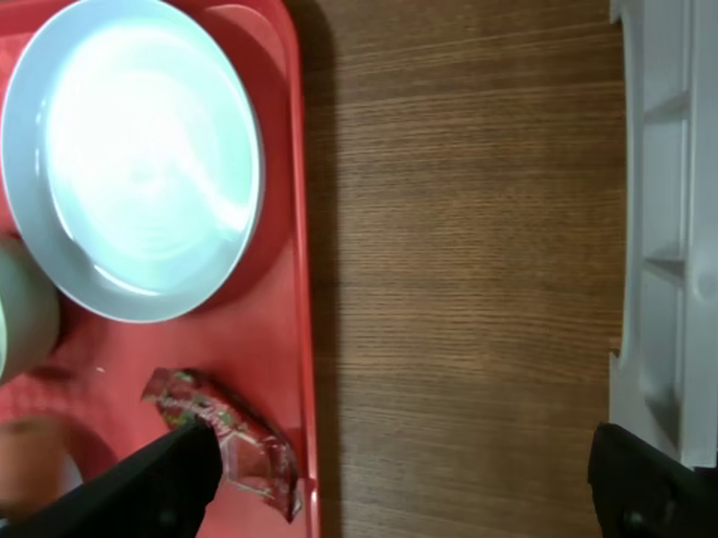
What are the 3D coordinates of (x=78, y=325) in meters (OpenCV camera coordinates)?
(-0.192, 0.039, 0.350)

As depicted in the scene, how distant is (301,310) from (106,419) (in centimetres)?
18.6

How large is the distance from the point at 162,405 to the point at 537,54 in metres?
0.305

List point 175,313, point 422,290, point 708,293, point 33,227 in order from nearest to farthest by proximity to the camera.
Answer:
point 708,293 < point 422,290 < point 175,313 < point 33,227

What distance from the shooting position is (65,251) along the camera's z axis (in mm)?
330

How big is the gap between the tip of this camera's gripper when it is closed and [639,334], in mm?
129

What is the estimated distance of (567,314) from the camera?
0.773 ft

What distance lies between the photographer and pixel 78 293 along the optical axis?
318mm

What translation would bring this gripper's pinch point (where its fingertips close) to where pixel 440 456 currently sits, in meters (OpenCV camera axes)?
(0.038, 0.072, 0.177)

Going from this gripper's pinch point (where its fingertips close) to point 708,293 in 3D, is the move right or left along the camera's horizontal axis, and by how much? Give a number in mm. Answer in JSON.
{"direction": "right", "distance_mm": 88}

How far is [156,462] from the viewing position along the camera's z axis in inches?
2.98

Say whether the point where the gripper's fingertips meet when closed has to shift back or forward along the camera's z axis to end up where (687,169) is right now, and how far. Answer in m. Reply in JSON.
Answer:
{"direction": "forward", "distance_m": 0.031}

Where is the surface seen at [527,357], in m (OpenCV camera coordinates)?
(0.088, 0.046, 0.246)

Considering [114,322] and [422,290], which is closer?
[422,290]

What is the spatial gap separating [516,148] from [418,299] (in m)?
0.093

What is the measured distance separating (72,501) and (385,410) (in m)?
0.226

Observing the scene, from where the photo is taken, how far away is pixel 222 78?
27.6cm

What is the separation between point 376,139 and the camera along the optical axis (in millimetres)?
257

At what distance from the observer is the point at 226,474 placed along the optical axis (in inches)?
12.38

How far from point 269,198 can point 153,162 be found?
0.080 m

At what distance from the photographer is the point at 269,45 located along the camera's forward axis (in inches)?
10.59

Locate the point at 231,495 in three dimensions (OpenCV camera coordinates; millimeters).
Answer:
(-83, 149, 326)

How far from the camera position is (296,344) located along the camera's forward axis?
0.955ft

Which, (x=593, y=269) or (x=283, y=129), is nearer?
(x=593, y=269)

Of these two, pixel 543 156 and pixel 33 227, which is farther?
pixel 33 227

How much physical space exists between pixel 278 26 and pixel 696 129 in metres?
0.211

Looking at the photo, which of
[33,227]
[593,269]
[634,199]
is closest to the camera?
[634,199]
